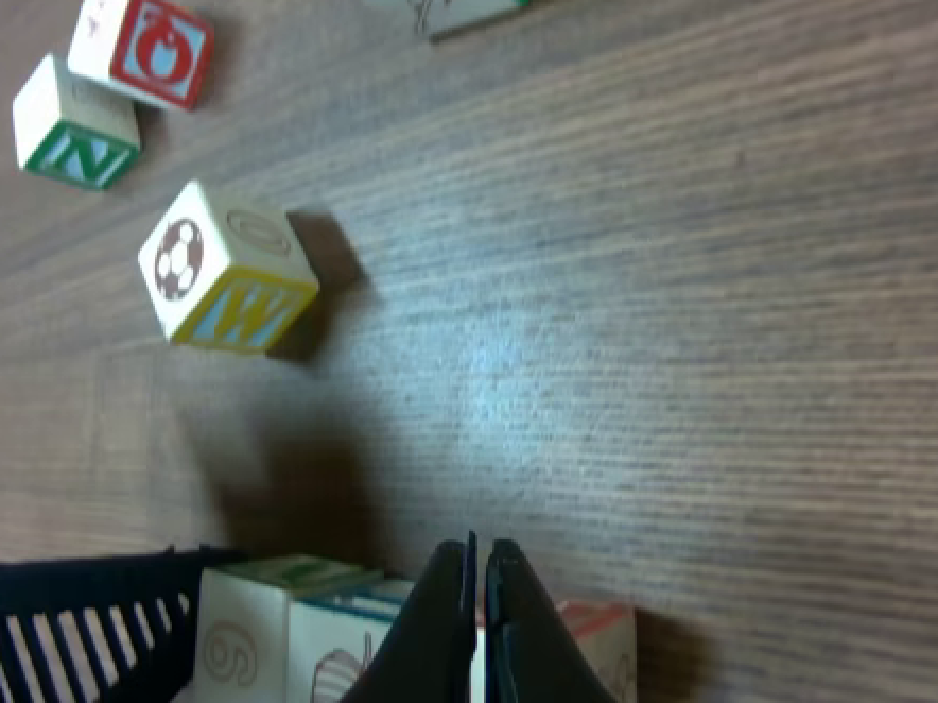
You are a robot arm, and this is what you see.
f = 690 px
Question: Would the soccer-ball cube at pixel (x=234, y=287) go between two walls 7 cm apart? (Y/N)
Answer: Y.

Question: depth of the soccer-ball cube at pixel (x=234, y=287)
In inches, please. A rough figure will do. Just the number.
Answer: 7

